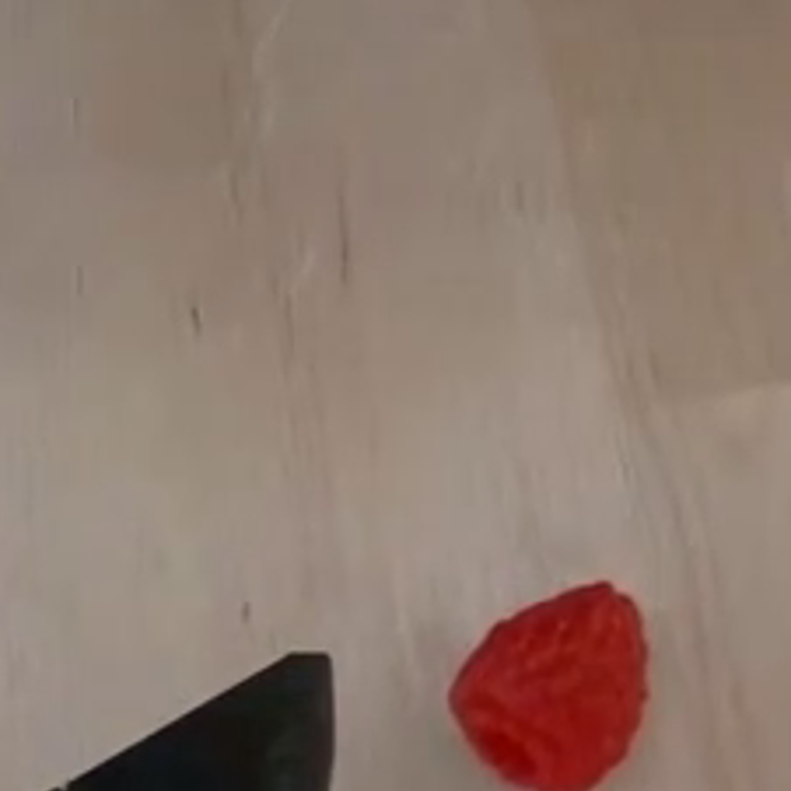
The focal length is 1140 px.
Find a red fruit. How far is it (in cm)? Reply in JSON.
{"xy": [547, 691], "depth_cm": 13.3}
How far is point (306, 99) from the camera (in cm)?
18.0
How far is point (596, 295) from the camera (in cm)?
17.0
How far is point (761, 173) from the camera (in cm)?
17.7
